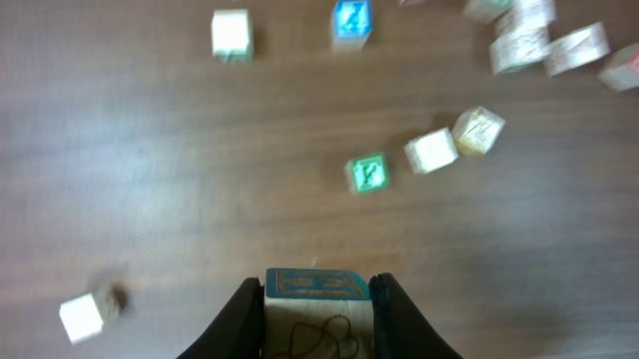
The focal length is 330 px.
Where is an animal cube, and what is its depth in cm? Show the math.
Location: (431, 153)
Opposite edges: (425, 136), (438, 167)
Apparent size = sqrt((438 - 425)^2 + (167 - 136)^2) = 34 px
Physical size: about 3.1 cm
Depth = focal length * physical size / apparent size = 330 * 3.1 / 34 = 30.1 cm
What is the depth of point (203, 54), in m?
0.311
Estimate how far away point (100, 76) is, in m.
0.306
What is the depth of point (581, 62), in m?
0.302
